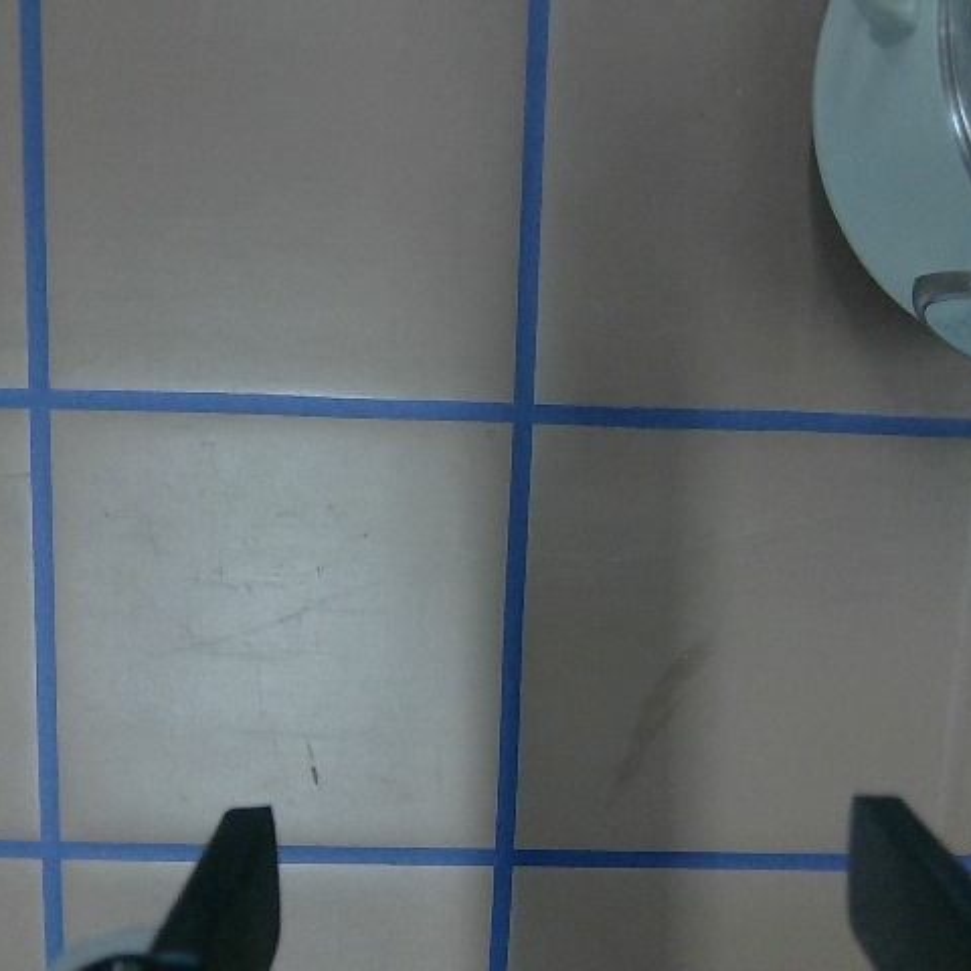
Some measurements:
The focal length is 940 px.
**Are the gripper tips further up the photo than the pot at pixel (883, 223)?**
No.

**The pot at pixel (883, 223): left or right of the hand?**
For alignment with the pot at pixel (883, 223), the direction of travel is right.

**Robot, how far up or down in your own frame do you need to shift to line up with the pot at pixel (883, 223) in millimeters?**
In the gripper frame, the vertical correction needed to align with the pot at pixel (883, 223) is 145 millimeters up.

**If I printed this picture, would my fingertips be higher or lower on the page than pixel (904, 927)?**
In the picture, the fingertips appear higher than pixel (904, 927).

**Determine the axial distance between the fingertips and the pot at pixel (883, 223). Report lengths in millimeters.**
Along the tool axis, the pot at pixel (883, 223) sits beyond the tool tip by 254 millimeters.

